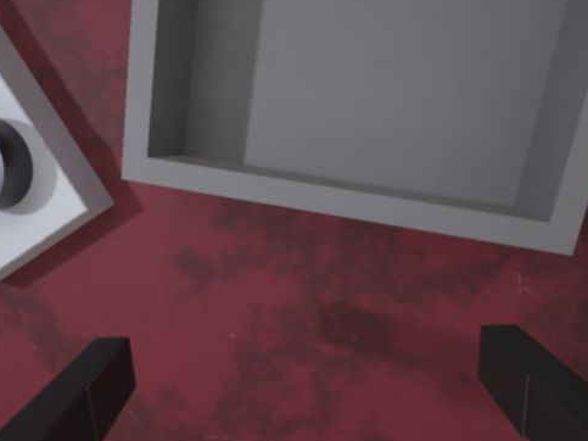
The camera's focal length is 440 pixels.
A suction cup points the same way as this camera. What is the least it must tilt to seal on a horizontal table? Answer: About 13°
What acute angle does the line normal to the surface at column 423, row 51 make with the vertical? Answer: About 0°
